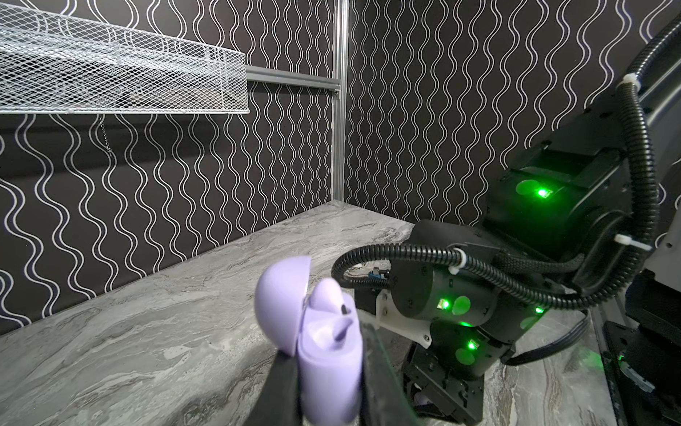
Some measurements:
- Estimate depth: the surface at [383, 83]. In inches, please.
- 30.4 inches
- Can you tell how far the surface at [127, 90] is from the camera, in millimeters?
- 336 millimeters
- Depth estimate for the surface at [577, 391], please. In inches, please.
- 13.2 inches
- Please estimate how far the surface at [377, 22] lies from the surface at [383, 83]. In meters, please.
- 0.167 meters
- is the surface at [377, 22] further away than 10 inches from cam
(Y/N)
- Y
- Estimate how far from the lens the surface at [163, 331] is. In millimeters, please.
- 385 millimeters
